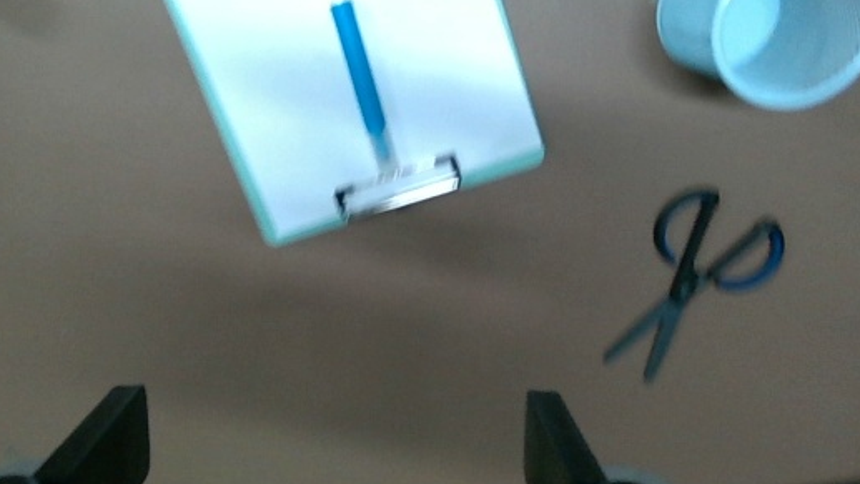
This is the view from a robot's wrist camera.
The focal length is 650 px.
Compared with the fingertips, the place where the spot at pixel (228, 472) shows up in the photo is lower.
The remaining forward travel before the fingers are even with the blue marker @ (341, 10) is 30 centimetres.
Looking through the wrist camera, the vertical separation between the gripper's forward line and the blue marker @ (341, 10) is 14 centimetres up.
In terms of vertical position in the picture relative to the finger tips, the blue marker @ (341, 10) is further up.
